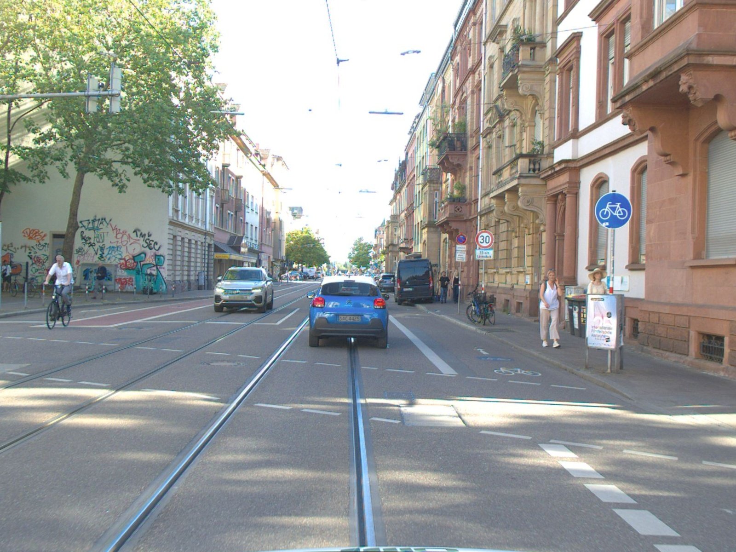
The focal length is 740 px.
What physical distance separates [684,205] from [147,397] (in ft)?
34.6

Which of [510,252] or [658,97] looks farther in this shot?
[510,252]

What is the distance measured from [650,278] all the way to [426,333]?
21.2ft

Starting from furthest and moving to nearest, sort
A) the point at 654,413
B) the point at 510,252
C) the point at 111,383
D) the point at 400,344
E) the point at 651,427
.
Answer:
the point at 510,252 > the point at 400,344 > the point at 111,383 > the point at 654,413 > the point at 651,427

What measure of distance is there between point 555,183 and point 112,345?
14915mm

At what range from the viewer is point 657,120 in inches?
551

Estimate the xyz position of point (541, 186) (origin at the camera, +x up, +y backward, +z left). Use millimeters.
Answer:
(2885, -25120, -5850)

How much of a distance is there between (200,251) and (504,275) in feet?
97.0

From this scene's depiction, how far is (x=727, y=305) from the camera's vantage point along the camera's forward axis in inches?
493

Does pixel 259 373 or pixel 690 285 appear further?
pixel 690 285

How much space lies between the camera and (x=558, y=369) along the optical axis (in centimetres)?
1303

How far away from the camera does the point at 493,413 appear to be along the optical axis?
28.3ft

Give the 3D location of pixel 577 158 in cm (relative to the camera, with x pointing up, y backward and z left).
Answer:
(338, -2245, -631)

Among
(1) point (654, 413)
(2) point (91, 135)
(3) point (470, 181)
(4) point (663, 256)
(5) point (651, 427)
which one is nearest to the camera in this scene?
(5) point (651, 427)

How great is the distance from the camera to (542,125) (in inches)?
1031

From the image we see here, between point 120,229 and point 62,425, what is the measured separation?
39995mm

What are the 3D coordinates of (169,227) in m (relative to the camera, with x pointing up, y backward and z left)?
(2.84, -45.30, 12.11)

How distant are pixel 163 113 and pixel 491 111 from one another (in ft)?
53.5

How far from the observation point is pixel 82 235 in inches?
1775

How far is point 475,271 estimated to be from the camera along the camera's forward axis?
4086cm

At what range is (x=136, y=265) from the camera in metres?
45.2

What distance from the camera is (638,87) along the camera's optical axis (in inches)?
524

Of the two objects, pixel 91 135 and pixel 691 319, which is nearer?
pixel 691 319
